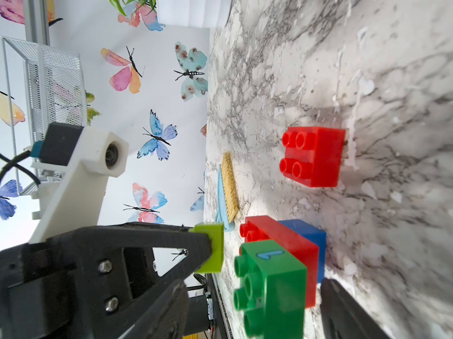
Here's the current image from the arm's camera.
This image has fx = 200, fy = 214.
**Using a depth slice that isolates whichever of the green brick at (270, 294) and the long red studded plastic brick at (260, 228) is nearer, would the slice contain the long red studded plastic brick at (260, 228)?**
No.

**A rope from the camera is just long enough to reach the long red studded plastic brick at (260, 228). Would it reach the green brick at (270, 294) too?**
Yes.

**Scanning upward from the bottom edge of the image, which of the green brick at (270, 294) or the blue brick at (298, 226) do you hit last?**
The blue brick.

